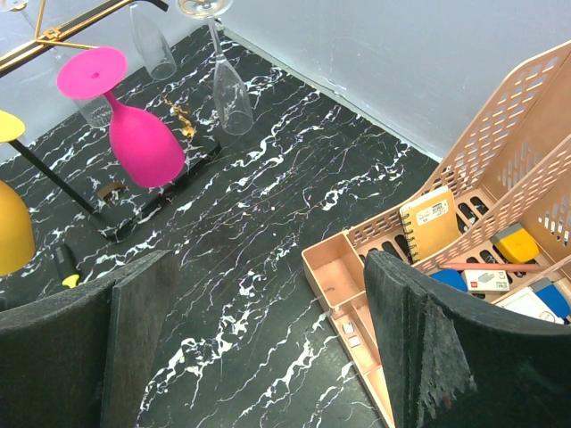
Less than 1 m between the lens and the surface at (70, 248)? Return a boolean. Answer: true
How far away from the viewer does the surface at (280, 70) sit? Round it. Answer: 0.75 m
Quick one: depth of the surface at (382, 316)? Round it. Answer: 0.13 m
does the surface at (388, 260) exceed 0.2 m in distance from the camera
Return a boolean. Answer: false
